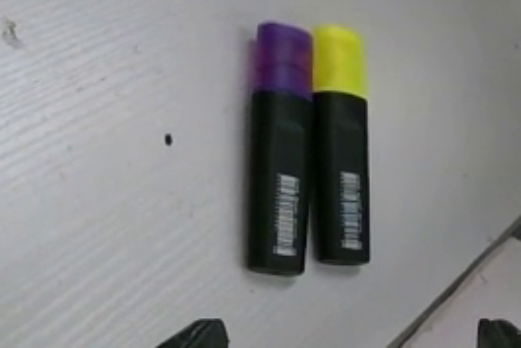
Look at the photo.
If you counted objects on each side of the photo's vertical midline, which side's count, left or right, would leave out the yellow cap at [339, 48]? left
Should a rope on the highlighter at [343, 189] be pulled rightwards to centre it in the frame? no
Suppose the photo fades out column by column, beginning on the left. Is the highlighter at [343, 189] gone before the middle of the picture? no
